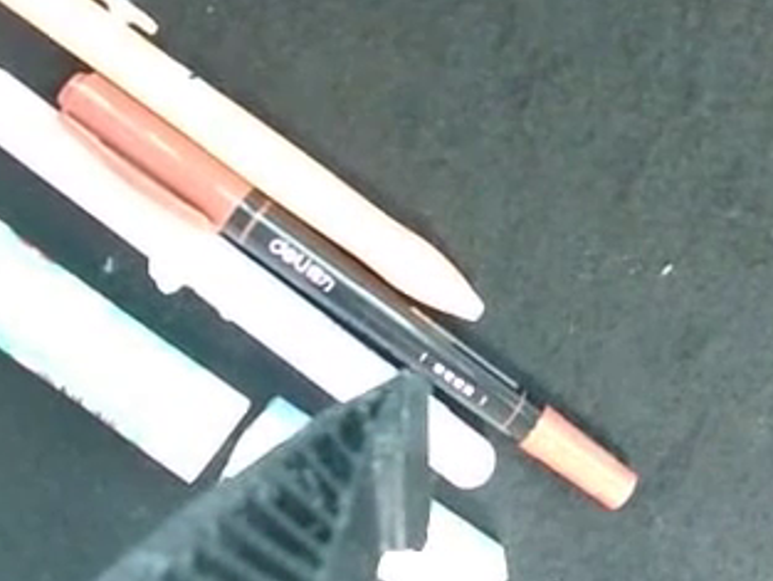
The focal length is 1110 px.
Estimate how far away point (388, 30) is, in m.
0.237
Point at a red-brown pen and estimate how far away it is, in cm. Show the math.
Location: (97, 105)
Edge pixels: (64, 85), (628, 498)
Span in the image = sqrt((628 - 64)^2 + (498 - 85)^2) = 699 px
Physical span ≈ 14.6 cm
Depth = focal length * physical span / span in the image = 1110 * 14.6 / 699 = 23.2 cm
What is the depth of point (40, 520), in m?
0.244
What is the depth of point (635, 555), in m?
0.250
